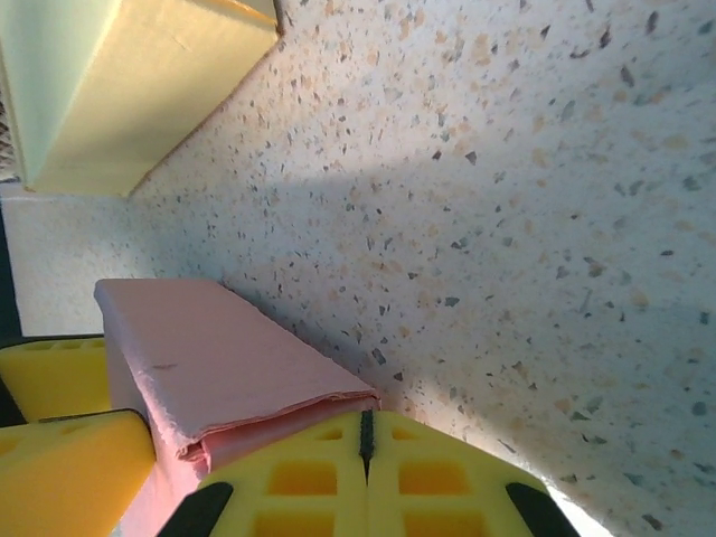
* **the spot at column 574, row 273 vs the pale yellow box at column 133, row 77 nearer:** the spot at column 574, row 273
* **the spot at column 180, row 121 z-depth:** 0.157 meters
* **the spot at column 203, row 378 camera distance:** 0.091 meters
* **the spot at column 292, row 58 depth (from camera):** 0.124 meters
